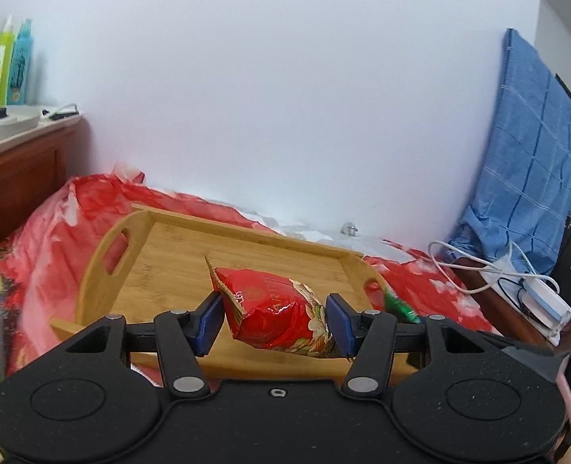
Tell me how much more distant the surface at column 479, row 230 is than the surface at column 150, row 85. -> by 12.2cm
Tell me how much more distant the surface at column 488, row 47 is than the surface at column 49, row 265. -> by 23.3cm
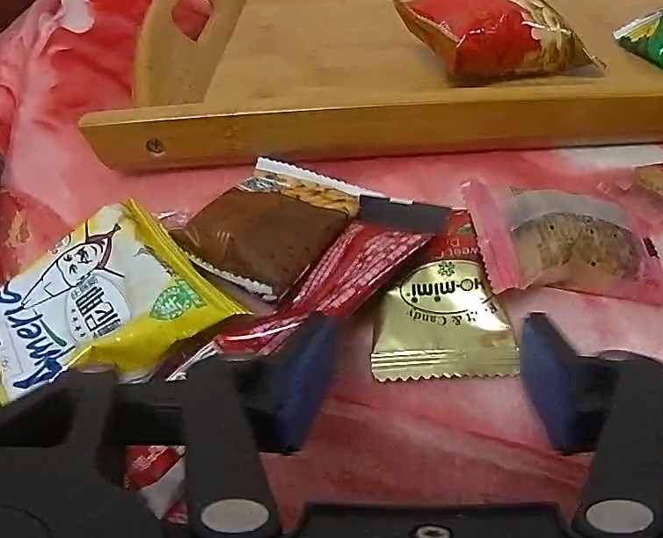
Tell me how much more distant the surface at column 141, row 112 is than the surface at column 99, row 293. -> by 5.6cm
Tell me how much more distant the surface at column 45, row 45 is than the surface at column 397, row 50. -> by 8.4cm
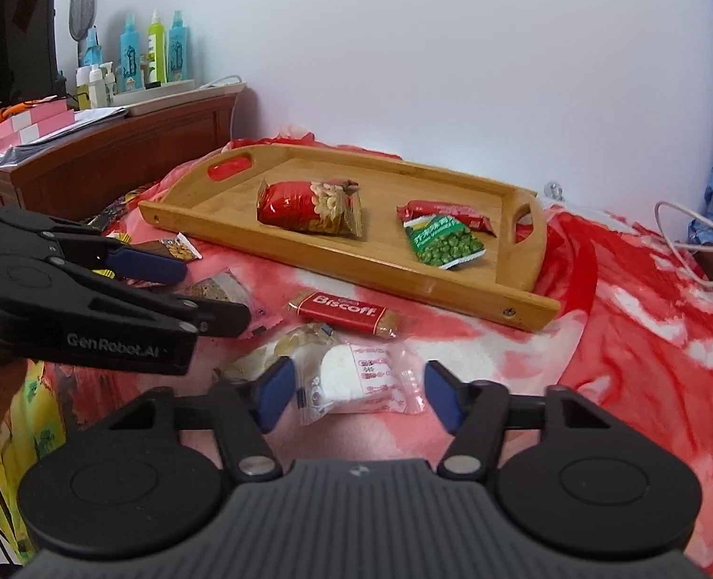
Tell me how much more distant the surface at column 284, row 135 is than the surface at column 589, row 72. -> by 26.6cm
Tell me how much more distant the surface at column 157, row 20 is than the surface at column 101, row 262. -> by 31.9cm
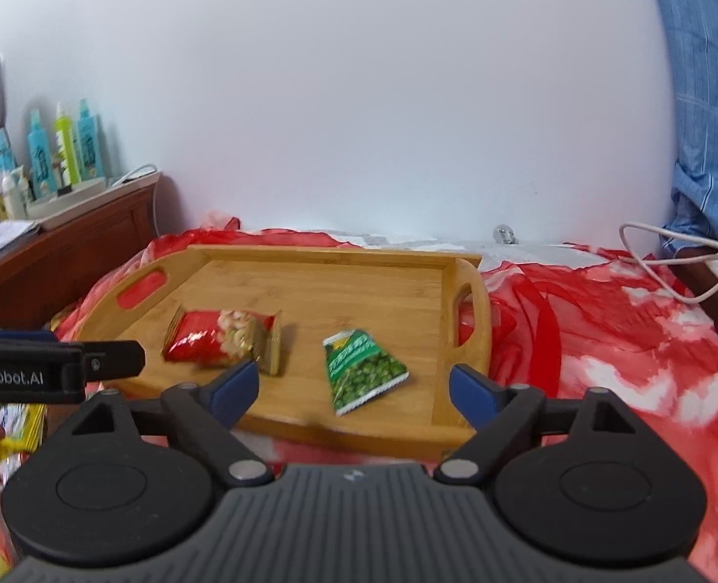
Tell me how much more distant the surface at column 301, row 134 is than the surface at column 392, row 373. -> by 32.7cm
Tell me how much more distant the surface at column 113, row 18 is than the surface at column 603, row 324. -> by 19.1cm
